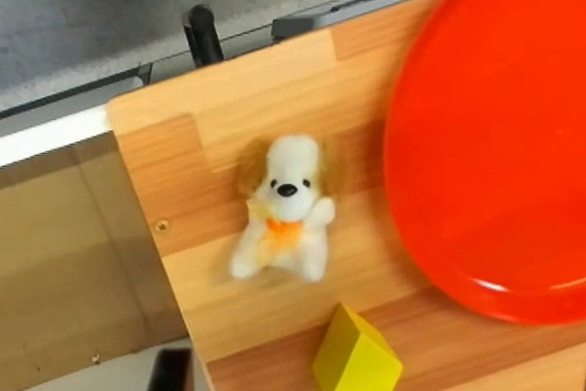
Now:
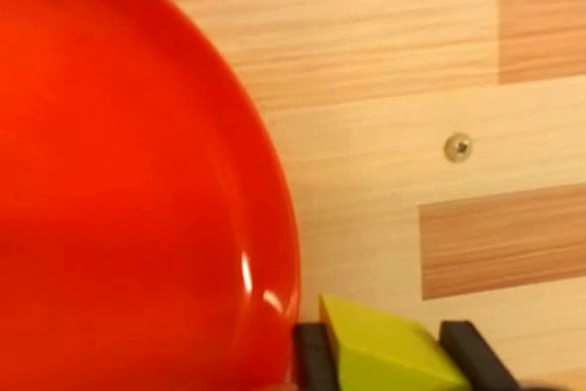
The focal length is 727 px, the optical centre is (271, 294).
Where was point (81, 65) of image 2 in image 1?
out of view
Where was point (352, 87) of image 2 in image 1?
out of view
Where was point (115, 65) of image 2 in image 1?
out of view
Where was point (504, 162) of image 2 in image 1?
out of view
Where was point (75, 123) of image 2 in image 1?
out of view
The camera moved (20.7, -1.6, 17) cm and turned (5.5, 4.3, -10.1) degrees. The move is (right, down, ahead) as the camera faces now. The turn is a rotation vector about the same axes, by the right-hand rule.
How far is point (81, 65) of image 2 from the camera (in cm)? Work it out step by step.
Same point in image 1: out of view, so can't triangulate
Estimated depth ≈ 18.4 cm
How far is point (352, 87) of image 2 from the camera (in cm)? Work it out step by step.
Same point in image 1: out of view, so can't triangulate
Estimated depth ≈ 19.9 cm
